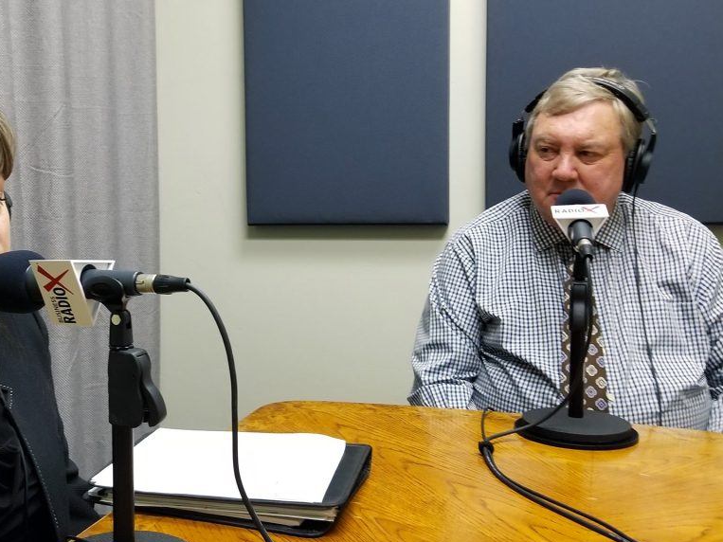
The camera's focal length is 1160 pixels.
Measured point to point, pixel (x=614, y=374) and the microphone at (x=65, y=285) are 1.19 m apart.
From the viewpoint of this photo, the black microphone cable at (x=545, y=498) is 1.35 m away.
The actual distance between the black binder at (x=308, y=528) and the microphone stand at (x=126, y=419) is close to 0.28 m.
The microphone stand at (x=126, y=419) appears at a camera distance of 1.14 m.
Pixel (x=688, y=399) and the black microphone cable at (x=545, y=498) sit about 0.74 m from each other.
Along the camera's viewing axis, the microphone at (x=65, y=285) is 1.11 m out.
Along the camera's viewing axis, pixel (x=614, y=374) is 1.97 m out.
